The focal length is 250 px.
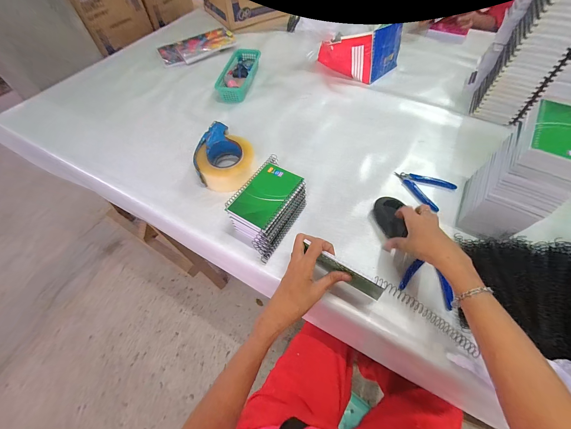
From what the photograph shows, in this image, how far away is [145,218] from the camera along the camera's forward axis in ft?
1.975

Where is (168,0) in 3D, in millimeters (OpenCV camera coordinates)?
(-483, -886, 1044)

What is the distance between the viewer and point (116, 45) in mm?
961

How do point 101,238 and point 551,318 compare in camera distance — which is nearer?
point 551,318

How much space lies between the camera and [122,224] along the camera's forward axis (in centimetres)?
119.7

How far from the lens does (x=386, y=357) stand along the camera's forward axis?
484 mm

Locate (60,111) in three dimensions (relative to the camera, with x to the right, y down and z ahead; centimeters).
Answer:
(-59.2, -27.1, 66.3)

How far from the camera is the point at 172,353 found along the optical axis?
106.9 cm

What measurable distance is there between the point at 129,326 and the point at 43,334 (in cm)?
34.1

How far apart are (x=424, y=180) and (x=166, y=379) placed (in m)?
1.176

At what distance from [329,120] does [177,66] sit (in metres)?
0.541

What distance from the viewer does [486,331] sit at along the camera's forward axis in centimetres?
28.6

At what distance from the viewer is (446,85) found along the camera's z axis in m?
0.732

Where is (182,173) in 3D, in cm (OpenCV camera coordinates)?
(-24.2, -9.6, 59.0)

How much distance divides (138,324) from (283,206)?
1066 mm

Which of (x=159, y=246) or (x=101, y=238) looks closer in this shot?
(x=159, y=246)

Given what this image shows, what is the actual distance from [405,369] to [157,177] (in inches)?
25.92

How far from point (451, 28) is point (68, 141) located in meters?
1.243

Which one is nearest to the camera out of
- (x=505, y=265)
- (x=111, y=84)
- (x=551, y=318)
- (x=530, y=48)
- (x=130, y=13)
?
(x=551, y=318)

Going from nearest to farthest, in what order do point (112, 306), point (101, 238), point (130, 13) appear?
point (130, 13)
point (112, 306)
point (101, 238)

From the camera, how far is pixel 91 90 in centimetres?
69.6

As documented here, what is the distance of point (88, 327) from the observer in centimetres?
108.8

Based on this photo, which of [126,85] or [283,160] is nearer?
[283,160]
